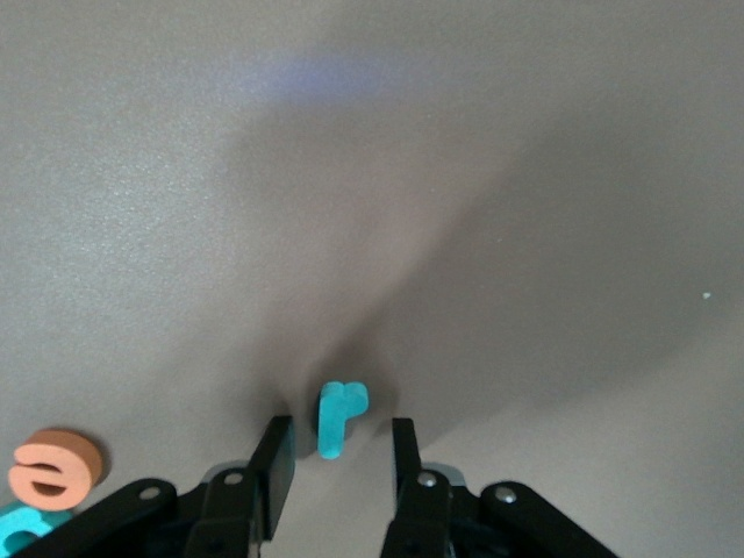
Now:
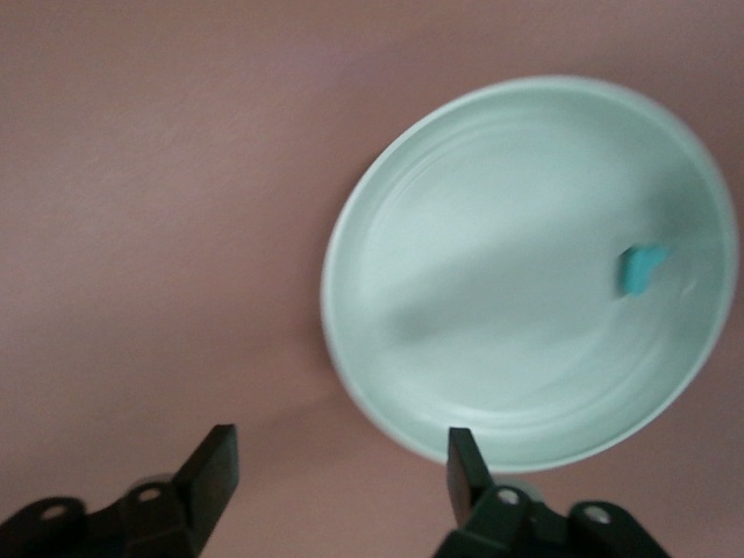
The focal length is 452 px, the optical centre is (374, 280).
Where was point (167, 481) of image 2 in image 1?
on the gripper
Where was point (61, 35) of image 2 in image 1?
out of view
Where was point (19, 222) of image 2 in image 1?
out of view
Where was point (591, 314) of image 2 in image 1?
out of view
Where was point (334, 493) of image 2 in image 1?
[491, 153]
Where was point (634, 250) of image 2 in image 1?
out of view
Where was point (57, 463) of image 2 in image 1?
out of view
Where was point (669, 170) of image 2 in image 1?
out of view
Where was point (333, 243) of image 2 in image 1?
out of view
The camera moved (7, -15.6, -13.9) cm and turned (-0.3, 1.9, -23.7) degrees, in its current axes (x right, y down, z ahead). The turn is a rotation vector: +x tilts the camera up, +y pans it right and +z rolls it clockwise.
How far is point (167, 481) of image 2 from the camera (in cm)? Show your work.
Same point in image 1: it moves with the camera, so can't triangulate
Depth by eye ~ 11.6 cm
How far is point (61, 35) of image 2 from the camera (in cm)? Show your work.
Same point in image 1: out of view, so can't triangulate
Depth by eye ~ 20.8 cm
